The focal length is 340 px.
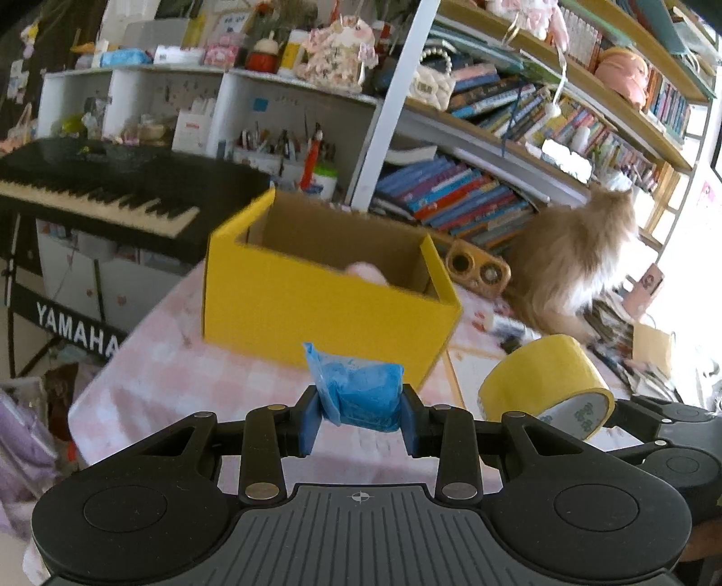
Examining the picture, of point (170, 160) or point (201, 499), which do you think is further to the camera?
point (170, 160)

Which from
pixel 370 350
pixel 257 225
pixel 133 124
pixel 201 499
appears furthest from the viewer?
pixel 133 124

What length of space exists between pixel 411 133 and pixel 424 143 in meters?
0.05

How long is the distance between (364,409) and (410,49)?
0.73 meters

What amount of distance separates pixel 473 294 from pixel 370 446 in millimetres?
467

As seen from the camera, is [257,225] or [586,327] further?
[586,327]

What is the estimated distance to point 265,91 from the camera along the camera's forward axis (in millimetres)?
832

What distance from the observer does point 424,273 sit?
17.08 inches

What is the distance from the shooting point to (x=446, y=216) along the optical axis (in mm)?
824

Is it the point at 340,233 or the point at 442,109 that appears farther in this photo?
the point at 442,109

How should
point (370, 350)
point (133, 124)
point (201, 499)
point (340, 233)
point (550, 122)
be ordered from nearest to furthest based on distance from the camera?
point (201, 499) < point (370, 350) < point (340, 233) < point (550, 122) < point (133, 124)

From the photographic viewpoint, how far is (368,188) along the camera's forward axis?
71.8 centimetres

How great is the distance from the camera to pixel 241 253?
0.887 ft

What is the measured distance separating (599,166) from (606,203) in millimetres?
204

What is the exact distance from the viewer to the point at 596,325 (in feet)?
2.42

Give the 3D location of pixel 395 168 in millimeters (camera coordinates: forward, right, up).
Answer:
(782, 82, 355)

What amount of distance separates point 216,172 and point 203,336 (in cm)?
48.5

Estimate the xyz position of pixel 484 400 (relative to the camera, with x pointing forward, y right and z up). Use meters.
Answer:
(0.198, 0.077, -0.056)

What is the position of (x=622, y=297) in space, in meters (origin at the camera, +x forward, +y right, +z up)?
(0.804, 0.795, 0.043)

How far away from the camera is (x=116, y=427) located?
0.23 meters

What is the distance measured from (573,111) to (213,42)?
944mm

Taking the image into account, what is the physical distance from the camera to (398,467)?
0.893 ft

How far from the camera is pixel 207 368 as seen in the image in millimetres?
294
